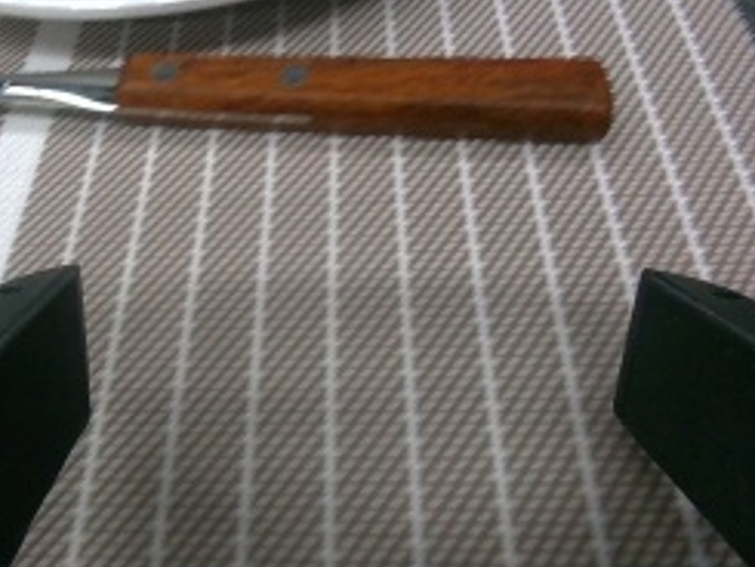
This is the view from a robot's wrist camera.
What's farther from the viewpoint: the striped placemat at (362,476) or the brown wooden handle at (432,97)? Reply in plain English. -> The brown wooden handle is more distant.
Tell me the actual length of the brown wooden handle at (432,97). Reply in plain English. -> About 9.8 centimetres, I think.
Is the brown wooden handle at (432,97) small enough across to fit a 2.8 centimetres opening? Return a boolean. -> true
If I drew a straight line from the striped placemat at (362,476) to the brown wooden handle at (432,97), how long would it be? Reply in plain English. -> ~7.3 centimetres
